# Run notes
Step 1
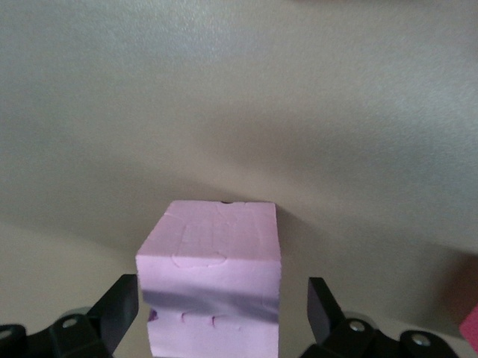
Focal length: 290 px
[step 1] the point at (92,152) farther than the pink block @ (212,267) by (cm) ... 5.0
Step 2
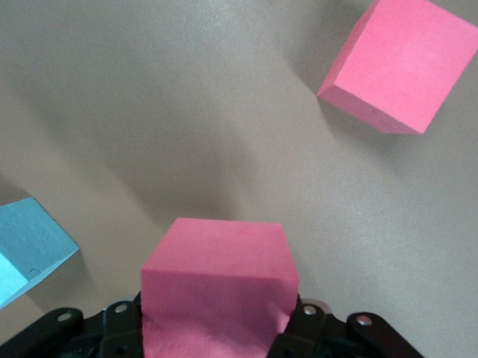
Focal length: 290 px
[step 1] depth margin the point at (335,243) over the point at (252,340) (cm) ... 4.7
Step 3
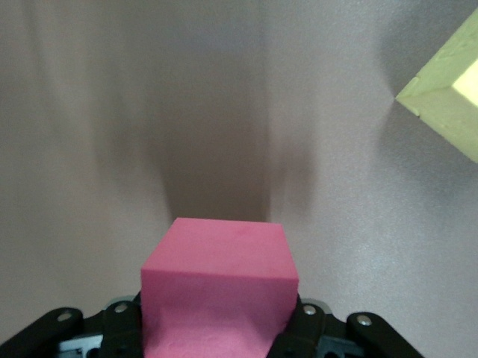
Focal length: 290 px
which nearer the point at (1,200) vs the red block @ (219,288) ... red block @ (219,288)
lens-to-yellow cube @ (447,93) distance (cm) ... 11.3
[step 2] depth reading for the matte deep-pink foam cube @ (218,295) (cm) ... 10.9
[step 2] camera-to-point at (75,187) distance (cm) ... 24.8
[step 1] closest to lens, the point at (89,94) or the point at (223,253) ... point at (223,253)
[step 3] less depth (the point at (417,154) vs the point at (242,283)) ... point at (242,283)
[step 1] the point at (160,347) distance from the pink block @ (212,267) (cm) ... 5.4
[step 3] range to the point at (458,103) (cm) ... 11.4
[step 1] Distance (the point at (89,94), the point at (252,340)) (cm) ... 15.4
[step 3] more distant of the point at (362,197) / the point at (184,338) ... point at (362,197)
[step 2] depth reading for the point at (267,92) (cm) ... 22.3
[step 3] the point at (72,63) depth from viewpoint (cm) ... 20.0
